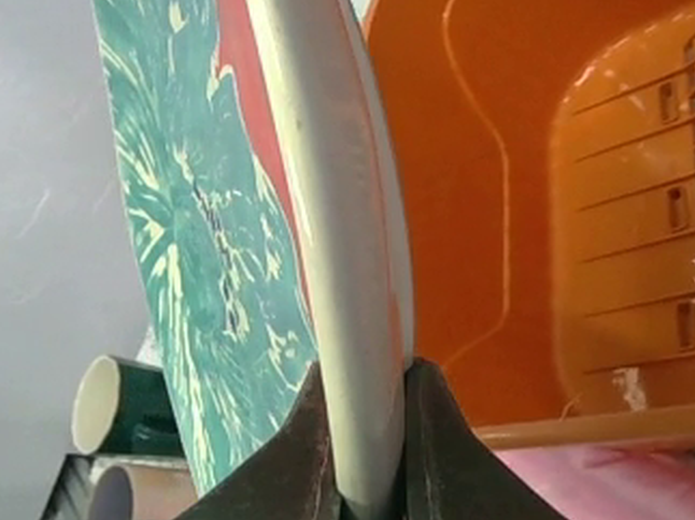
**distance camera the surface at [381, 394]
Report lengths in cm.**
I'd say 10.6 centimeters.

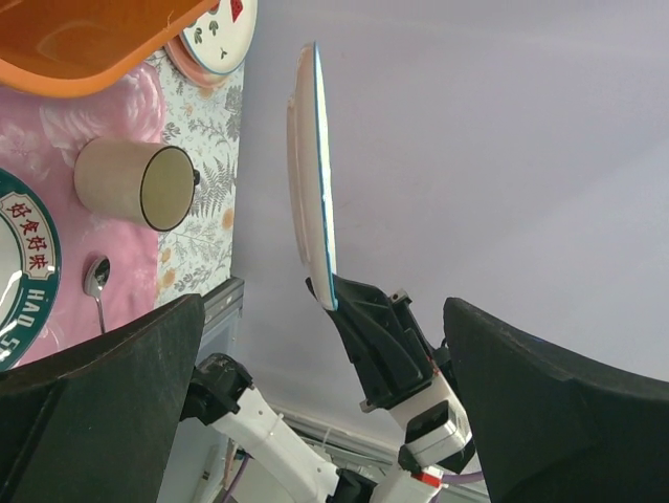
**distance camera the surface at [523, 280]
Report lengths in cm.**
I'd say 68.9 centimeters.

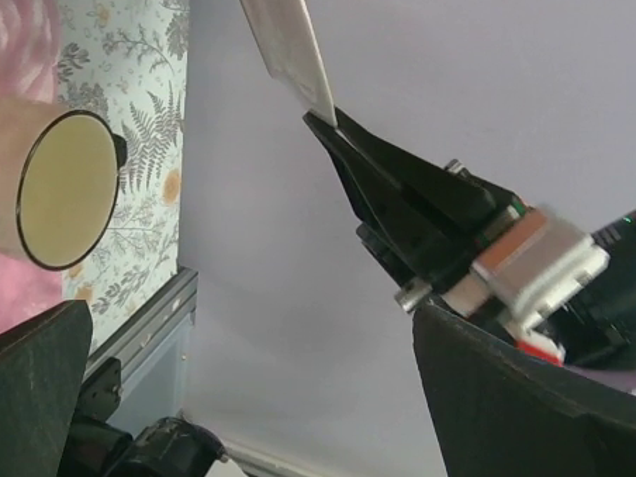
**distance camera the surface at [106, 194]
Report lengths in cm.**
I'd say 31.7 centimeters.

